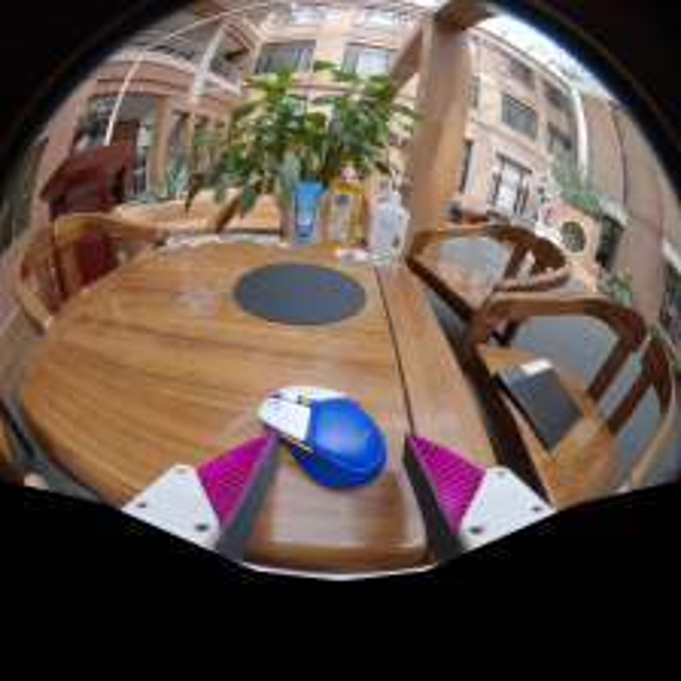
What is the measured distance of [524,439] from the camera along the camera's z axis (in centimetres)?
41.7

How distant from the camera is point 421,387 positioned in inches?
10.83

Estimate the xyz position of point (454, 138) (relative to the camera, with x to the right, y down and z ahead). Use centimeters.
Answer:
(71.5, -126.8, 118.2)

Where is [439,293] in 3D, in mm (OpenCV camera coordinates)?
(413, -195, 1054)

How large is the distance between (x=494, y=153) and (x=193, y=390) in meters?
7.13

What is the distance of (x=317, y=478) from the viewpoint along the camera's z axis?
0.17 m

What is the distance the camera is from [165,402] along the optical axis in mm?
203

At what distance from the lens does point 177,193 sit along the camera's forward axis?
88.38 inches

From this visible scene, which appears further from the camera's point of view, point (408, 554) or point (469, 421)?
point (469, 421)

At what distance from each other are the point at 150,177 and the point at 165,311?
5.74 m

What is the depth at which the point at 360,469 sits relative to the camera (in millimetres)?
168

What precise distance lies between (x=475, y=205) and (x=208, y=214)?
19.004ft

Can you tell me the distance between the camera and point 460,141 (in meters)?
1.20

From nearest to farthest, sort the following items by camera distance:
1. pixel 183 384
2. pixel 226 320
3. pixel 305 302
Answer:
1. pixel 183 384
2. pixel 226 320
3. pixel 305 302

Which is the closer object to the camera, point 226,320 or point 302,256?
point 226,320

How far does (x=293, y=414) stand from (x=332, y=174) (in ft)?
3.28

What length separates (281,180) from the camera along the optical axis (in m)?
0.75

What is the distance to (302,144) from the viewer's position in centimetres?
81.2

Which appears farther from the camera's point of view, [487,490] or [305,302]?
[305,302]

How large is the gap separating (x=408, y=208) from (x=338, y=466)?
169.5 cm

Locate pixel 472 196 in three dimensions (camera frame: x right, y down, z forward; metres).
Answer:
(3.099, -3.377, 5.012)

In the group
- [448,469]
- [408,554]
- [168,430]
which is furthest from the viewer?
[168,430]

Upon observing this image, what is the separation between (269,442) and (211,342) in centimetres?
18.8
